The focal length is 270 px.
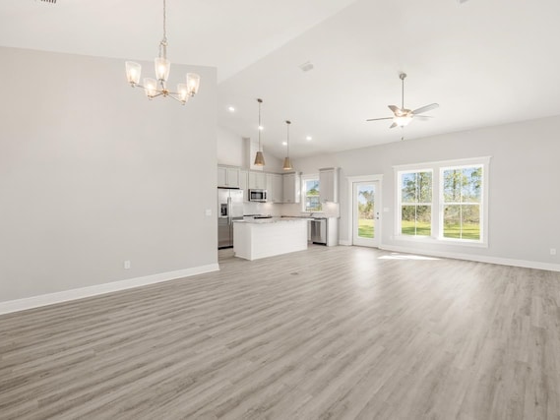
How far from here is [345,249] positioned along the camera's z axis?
7633mm

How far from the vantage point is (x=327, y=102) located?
5.94 meters

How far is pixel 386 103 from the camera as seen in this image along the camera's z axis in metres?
5.43

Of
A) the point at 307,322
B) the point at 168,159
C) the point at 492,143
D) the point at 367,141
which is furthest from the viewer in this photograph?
the point at 367,141

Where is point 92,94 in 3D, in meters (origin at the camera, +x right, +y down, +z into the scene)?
(-2.66, -1.63, 3.90)

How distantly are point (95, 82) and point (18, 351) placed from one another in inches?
135

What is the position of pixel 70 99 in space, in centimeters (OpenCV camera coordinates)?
(-285, -150, 376)

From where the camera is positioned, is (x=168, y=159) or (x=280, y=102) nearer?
(x=168, y=159)

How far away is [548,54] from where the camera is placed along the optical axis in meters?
3.61

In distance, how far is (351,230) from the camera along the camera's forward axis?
837 cm

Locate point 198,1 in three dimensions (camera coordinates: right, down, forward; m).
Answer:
(-0.93, -2.39, 3.10)

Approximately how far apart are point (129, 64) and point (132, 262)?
116 inches

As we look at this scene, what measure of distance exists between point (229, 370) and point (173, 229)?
3.12m

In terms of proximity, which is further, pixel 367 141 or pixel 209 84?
pixel 367 141

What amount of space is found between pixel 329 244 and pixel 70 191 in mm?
6427

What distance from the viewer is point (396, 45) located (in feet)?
13.0

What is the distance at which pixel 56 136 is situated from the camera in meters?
3.67

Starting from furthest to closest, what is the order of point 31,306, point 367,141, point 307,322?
1. point 367,141
2. point 31,306
3. point 307,322

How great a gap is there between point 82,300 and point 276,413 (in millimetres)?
3380

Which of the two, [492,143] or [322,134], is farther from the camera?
[322,134]

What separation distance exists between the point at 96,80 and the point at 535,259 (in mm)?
8286

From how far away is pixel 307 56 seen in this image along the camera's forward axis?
15.1 ft

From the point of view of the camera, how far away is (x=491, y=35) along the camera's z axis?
3.47 metres
